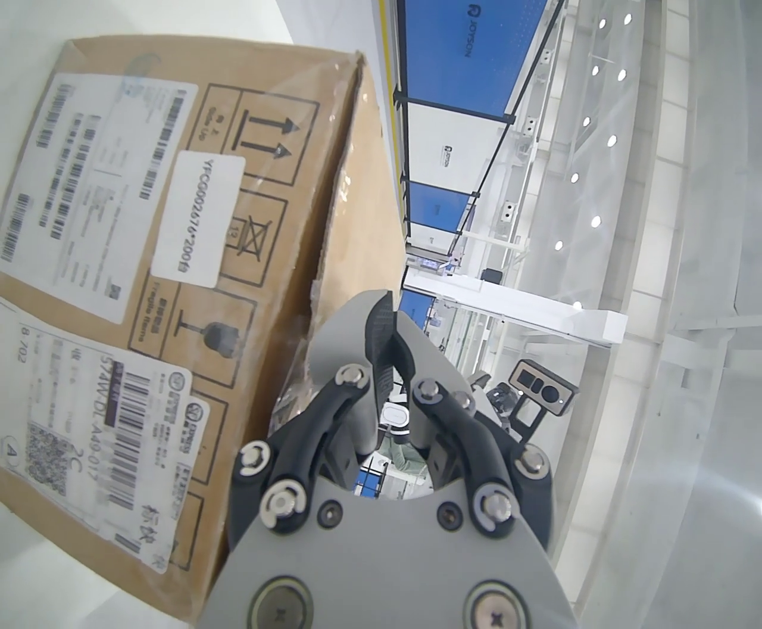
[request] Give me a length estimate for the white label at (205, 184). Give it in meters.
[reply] approx. 0.048 meters
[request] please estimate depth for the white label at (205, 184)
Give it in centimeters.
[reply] approx. 10.0 centimeters
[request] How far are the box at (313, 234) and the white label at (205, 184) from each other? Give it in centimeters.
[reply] approx. 4.3 centimeters
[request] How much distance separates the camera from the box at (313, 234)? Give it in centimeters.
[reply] approx. 10.4 centimeters
